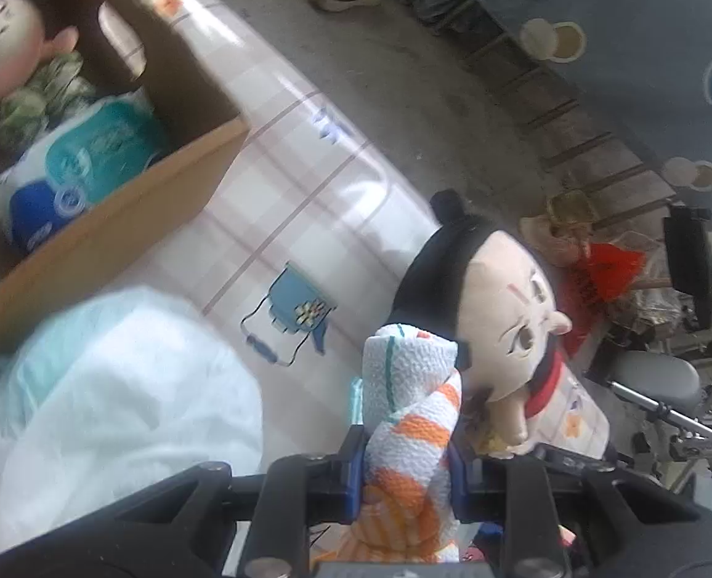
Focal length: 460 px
1. How far is it from the white plastic bag at (111,396) over to the checked tablecloth at (302,168)?
26.8 cm
2. Find the depth of the white plastic bag at (111,396).
15.9 cm
3. Depth to the black-haired plush doll at (499,303), please.
31.3 cm
